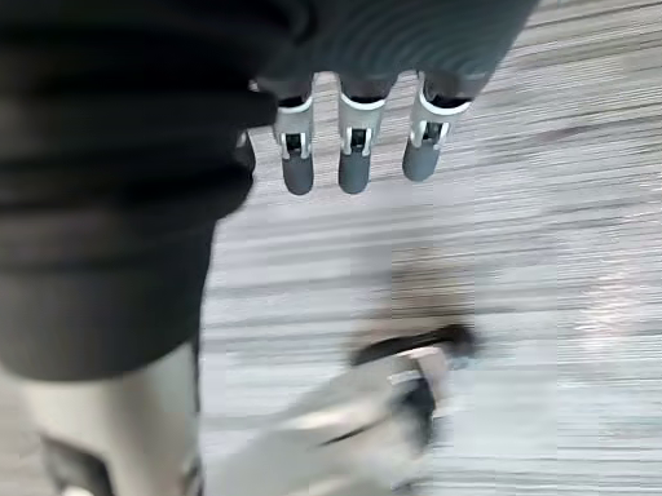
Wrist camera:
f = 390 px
**Would you say point column 565, row 198 or point column 419, row 22 is farther from the camera?**
point column 565, row 198

**So how far away from us is point column 645, row 278 in this picture?**
49.1 centimeters

**Depth check: which is nearer the camera, point column 312, row 54 or point column 564, row 133?**
point column 312, row 54

